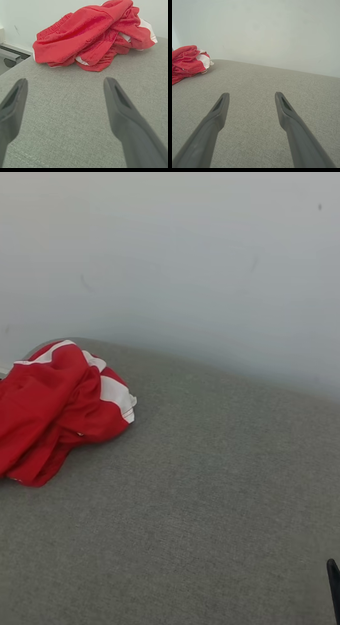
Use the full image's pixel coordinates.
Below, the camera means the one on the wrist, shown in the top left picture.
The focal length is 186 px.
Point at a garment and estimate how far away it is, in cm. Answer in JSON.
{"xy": [94, 34], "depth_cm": 31.9}
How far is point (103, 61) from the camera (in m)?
0.352
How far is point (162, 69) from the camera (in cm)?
35.3
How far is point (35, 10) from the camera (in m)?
0.940
